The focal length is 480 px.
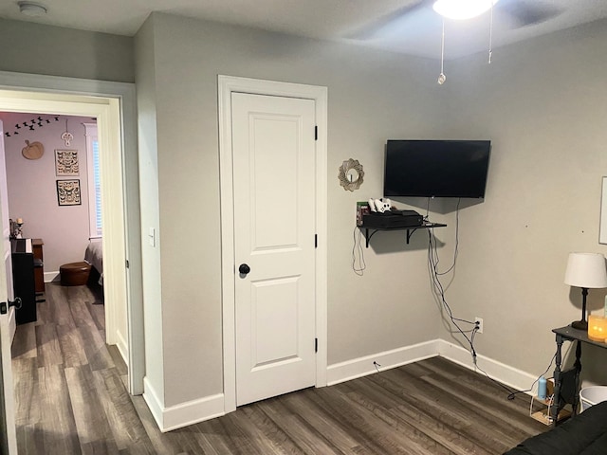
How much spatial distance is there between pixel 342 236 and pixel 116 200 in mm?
2027

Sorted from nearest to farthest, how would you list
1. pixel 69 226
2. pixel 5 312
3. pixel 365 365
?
pixel 5 312
pixel 365 365
pixel 69 226

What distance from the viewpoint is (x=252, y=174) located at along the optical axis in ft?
10.1

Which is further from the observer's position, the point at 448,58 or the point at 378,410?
the point at 448,58

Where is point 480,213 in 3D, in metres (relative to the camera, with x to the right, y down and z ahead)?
(1.36, -0.11, 3.70)

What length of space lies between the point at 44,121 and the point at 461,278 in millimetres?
5956

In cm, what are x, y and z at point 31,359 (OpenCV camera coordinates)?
(-228, 111, 404)

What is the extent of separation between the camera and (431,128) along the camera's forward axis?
3848 mm

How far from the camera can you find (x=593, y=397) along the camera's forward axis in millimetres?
2730

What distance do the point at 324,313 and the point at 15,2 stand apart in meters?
2.63

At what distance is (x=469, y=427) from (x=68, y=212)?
6160 millimetres

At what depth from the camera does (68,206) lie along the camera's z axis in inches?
275

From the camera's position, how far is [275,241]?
3.23 meters

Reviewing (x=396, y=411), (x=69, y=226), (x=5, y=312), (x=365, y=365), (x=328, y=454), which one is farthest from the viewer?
(x=69, y=226)

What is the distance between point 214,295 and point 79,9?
5.88 feet

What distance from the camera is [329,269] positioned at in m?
3.49

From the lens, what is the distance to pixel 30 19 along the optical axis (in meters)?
2.75

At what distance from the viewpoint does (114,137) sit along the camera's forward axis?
13.2 ft

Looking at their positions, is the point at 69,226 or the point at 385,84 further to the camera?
the point at 69,226

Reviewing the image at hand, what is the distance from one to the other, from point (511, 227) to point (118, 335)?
11.2 ft

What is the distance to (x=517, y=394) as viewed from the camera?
3.39m

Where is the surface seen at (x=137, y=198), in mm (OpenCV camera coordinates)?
(-1118, -195, 3256)

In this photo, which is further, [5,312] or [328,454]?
[328,454]
